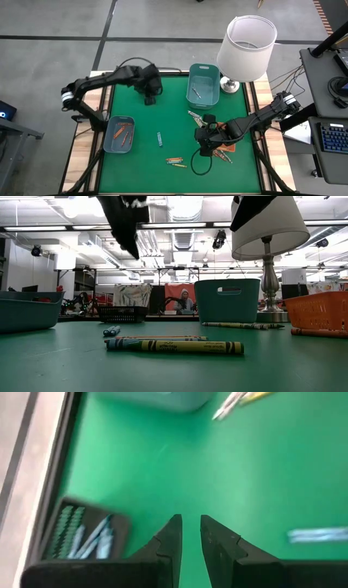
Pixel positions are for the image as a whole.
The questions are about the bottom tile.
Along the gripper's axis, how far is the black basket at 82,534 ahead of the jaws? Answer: 154 millimetres.
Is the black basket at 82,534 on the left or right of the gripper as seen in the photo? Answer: Left.
